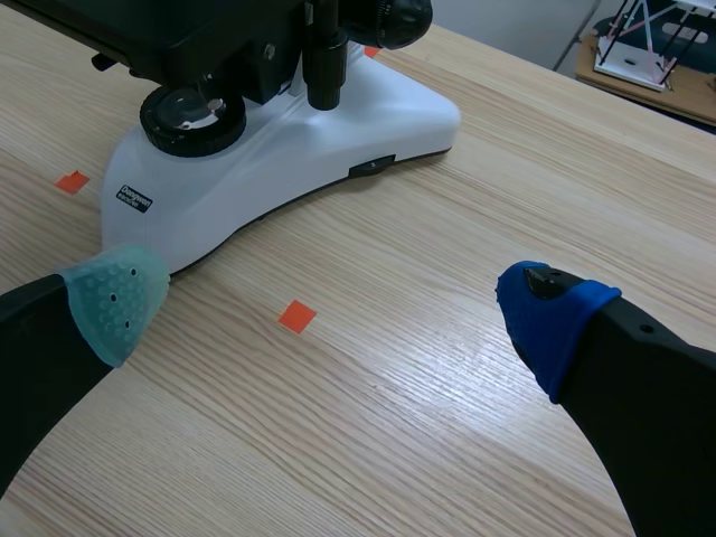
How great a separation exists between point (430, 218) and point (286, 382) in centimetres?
17.0

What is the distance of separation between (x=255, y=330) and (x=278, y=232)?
3.18 inches

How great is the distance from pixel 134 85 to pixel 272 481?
0.37 metres

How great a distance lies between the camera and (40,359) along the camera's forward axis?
8.2 centimetres

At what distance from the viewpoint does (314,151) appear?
0.31 meters

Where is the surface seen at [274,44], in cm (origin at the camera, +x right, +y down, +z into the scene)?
(-5.2, -12.7, 24.8)

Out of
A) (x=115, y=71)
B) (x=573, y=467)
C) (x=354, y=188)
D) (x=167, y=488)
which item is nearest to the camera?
(x=167, y=488)

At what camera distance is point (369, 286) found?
0.32 metres

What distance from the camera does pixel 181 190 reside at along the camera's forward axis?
26.8 cm

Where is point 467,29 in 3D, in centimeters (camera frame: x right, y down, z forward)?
(30.4, -70.6, 129.4)

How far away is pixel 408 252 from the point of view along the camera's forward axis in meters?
0.34

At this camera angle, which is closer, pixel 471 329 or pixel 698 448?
pixel 698 448

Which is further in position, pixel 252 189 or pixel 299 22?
pixel 252 189

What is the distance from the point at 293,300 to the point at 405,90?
19.4 cm

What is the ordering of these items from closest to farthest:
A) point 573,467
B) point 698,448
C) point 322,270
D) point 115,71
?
point 698,448 < point 573,467 < point 322,270 < point 115,71

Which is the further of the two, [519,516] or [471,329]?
[471,329]

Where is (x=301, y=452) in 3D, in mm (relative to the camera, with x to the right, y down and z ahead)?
(-37, 110, 256)

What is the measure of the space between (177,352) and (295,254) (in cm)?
10.5

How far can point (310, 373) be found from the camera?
28.1 cm

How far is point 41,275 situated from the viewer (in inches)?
11.71

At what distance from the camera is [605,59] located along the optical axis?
3.156 feet

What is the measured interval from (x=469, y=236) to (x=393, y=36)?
6.16 inches

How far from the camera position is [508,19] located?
1250 millimetres
